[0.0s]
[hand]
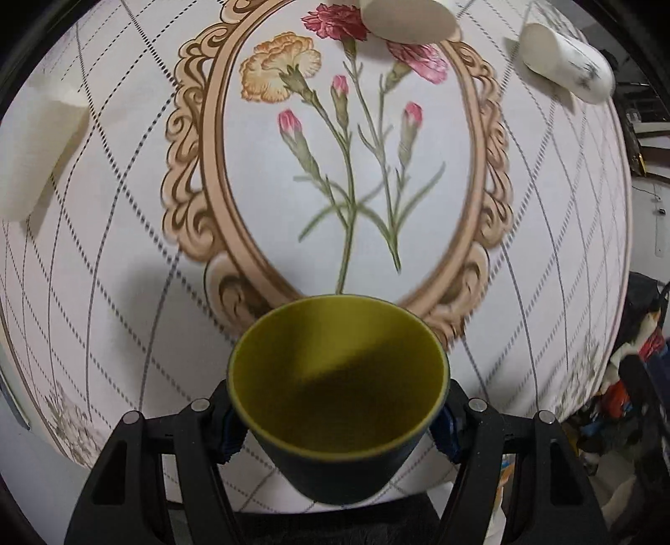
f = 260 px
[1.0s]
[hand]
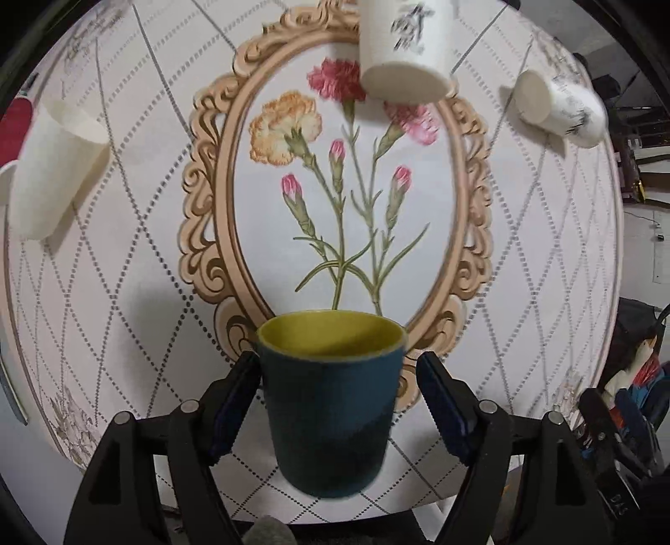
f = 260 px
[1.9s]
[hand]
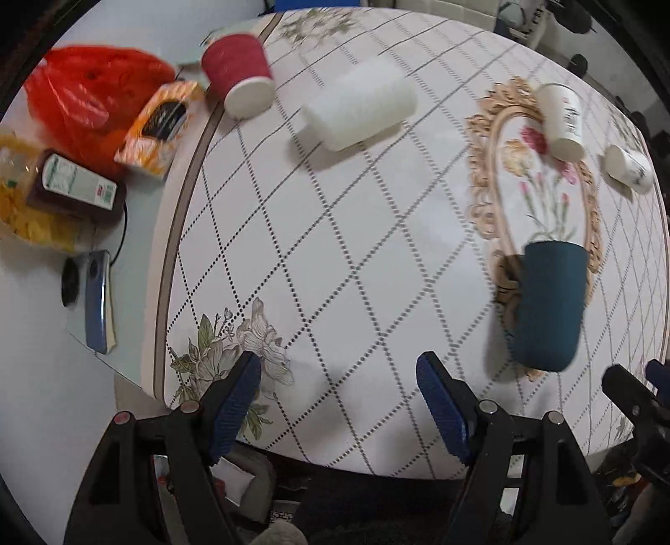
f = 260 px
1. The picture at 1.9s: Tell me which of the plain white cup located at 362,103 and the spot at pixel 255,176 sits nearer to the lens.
The plain white cup located at 362,103 sits closer.
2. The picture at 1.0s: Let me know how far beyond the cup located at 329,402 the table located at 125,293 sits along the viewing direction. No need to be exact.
6 centimeters, approximately.
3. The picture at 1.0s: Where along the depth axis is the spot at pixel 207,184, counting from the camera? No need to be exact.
Depth: 14 centimeters.
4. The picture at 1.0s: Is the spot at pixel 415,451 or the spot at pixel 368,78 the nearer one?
The spot at pixel 368,78 is closest.
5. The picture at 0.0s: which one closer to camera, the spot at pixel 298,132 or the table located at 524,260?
The spot at pixel 298,132 is nearer.
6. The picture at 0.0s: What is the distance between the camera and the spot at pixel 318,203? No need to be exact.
The camera is 12 centimeters from the spot at pixel 318,203.
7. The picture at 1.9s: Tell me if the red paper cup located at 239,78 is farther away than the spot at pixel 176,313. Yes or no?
No
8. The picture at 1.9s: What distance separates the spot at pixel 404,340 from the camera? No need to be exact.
I'd estimate 33 centimeters.
